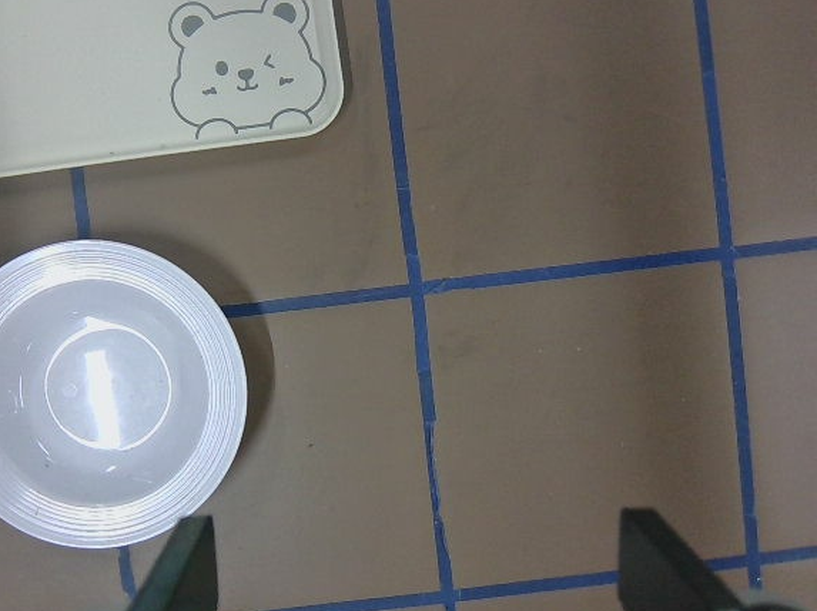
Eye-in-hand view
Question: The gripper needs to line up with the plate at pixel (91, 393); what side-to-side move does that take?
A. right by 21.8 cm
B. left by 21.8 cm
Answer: B

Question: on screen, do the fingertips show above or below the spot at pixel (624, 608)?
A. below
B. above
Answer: B

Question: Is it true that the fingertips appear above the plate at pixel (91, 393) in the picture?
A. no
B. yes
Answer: A

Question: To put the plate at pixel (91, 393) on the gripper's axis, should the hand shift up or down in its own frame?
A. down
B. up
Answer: A

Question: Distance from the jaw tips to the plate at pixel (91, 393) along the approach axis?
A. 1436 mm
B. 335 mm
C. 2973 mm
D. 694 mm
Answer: B

